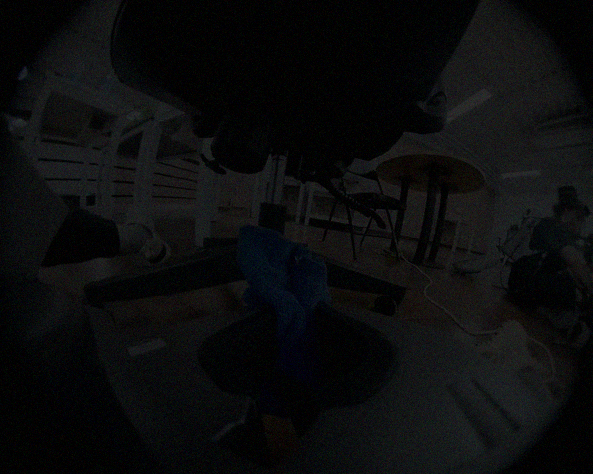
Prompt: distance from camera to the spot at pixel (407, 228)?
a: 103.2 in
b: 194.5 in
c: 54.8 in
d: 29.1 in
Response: a

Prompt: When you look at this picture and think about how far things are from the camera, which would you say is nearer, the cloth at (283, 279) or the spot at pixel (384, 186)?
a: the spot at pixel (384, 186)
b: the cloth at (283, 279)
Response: b

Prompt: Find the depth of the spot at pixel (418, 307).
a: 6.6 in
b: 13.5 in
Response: b

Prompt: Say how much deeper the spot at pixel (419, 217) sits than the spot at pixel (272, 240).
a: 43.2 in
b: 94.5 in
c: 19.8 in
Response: b

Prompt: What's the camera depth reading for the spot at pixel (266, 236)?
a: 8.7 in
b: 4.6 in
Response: b

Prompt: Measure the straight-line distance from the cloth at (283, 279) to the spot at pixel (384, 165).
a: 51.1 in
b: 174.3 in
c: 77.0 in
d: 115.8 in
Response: a

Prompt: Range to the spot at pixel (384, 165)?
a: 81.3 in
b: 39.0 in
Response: b

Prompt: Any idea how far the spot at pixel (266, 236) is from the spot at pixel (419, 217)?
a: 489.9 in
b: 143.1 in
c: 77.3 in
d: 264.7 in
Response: b

